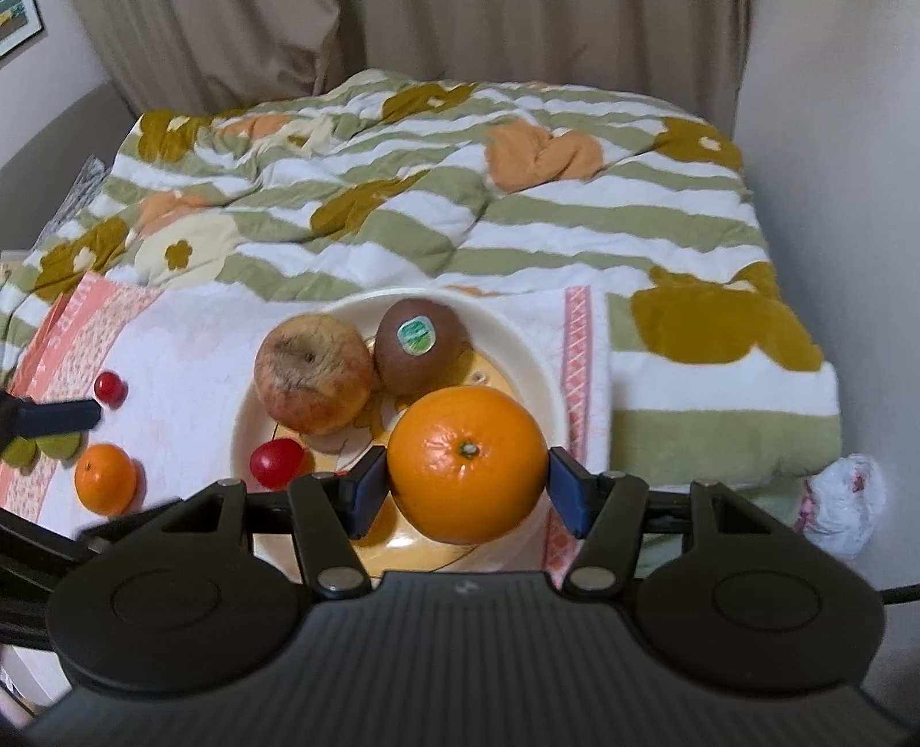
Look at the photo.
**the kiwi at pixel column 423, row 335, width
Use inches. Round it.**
around 2 in

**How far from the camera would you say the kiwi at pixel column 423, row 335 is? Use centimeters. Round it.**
around 25 cm

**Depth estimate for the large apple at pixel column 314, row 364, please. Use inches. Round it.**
around 9 in

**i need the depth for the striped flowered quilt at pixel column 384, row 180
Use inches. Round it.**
around 30 in

